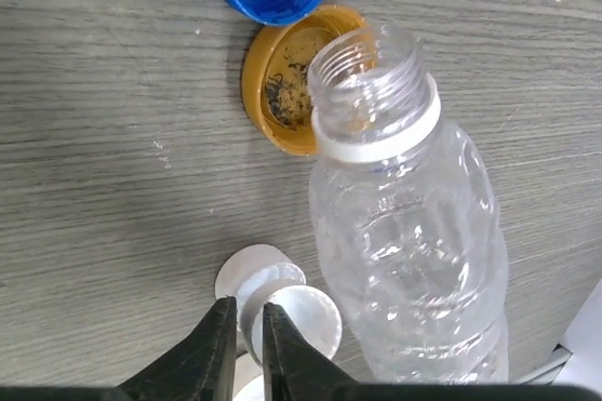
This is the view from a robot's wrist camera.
[request] If a divider were set up midway between the white cap at (258, 278) and the bottle at (404, 208), which compartment would the bottle at (404, 208) end up in, from the camera's view: right or left?
Options: left | right
[reply] right
[request] Suppose a straight sweep across the picture passes the white cap at (258, 278) and then the bottle at (404, 208). Does it end on the left or right side?
Options: left | right
[reply] right
